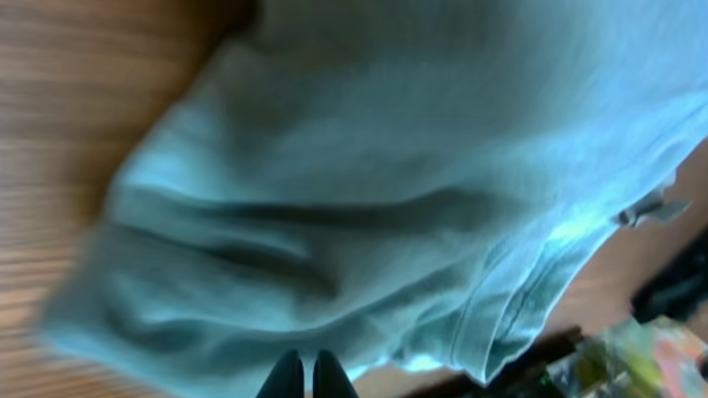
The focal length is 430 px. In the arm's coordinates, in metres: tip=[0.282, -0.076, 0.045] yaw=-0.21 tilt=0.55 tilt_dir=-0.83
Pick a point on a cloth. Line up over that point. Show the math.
Cloth: pixel (395, 162)
Spot straight below the gripper: (239, 236)
Offset right in the picture: about 0.047 m
Offset up in the picture: about 0.016 m
Picture right, in the arm's axes = (cos(yaw), sin(yaw)) = (cos(-0.21), sin(-0.21)) = (0.978, -0.208)
Picture up, in the arm's axes = (-sin(yaw), cos(yaw)) = (0.208, 0.978)
Move = offset right * picture right + offset up * picture up = 0.047 * (0.978, -0.208) + 0.016 * (0.208, 0.978) = (0.049, 0.006) m
New position = tip + move = (0.282, -0.076) + (0.049, 0.006) = (0.331, -0.070) m
Distance to move = sqrt(0.049^2 + 0.006^2) = 0.049 m
Lined up before moving (within 0.02 m)? 0.049 >= 0.02, so no
